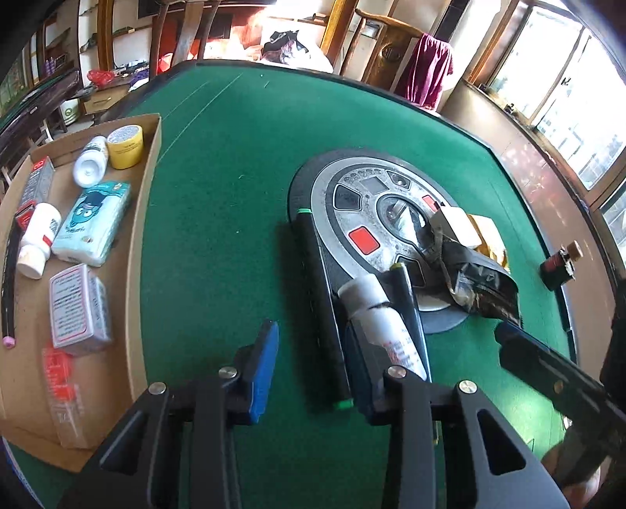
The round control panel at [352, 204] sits 8.7 in from the camera.
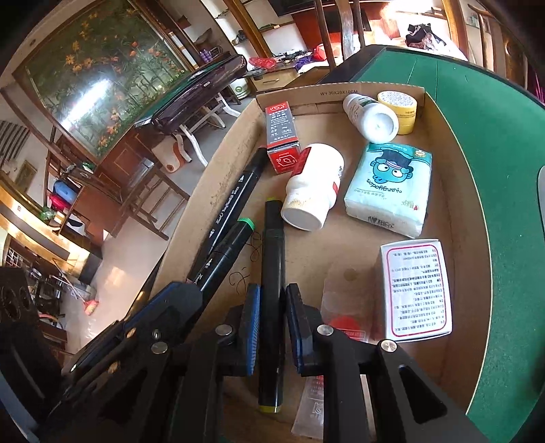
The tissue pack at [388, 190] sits 4.4 in from the camera.
